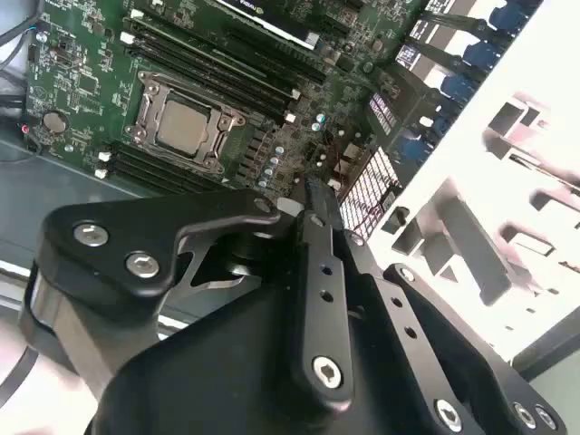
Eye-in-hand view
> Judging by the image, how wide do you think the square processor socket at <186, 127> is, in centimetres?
Something like 4.4 centimetres.
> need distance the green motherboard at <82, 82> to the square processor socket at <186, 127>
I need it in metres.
approx 0.100 metres
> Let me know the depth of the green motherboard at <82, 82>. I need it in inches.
Close to 12.7 inches.
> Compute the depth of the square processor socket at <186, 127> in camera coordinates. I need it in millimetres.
The camera is 336 millimetres from the square processor socket at <186, 127>.
